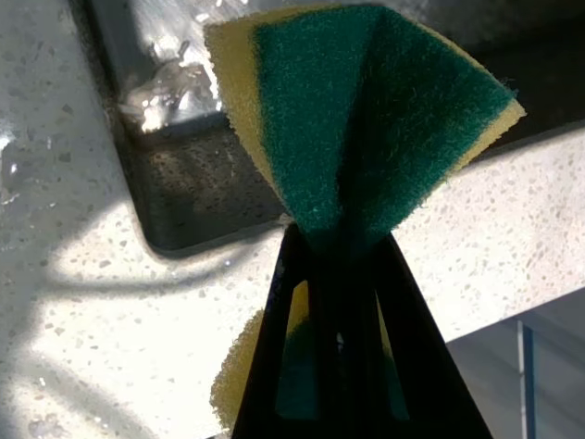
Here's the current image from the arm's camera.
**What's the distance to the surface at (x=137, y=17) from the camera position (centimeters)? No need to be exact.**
The distance between the lens and the surface at (x=137, y=17) is 44cm.

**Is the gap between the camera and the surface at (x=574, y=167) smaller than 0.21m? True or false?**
False

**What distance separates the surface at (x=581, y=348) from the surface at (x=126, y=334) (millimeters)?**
The vector from the surface at (x=581, y=348) to the surface at (x=126, y=334) has a length of 710mm.

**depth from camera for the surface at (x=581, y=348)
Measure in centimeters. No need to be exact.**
From the lens, the surface at (x=581, y=348) is about 80cm away.

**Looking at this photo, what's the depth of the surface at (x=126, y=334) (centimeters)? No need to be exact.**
The distance between the lens and the surface at (x=126, y=334) is 28cm.

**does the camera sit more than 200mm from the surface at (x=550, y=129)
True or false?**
True

